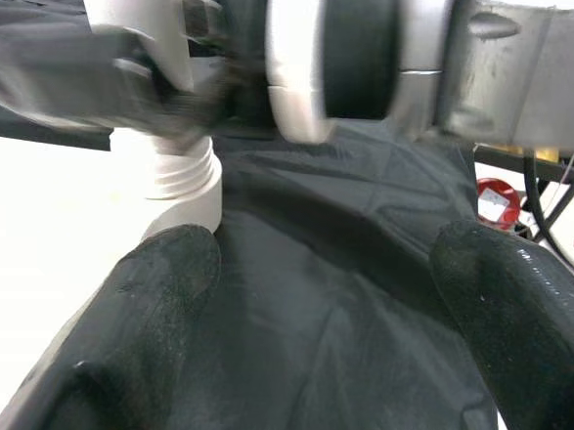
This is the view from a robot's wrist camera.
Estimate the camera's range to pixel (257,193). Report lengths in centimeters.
It's about 26.6 centimeters away.

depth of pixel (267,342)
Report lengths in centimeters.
That's 18.7 centimeters.

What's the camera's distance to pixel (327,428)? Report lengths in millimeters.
Close to 160 millimeters.

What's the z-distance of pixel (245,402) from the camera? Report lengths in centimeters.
Roughly 16.6 centimeters.

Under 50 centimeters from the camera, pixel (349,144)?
yes

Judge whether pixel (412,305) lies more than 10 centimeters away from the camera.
yes

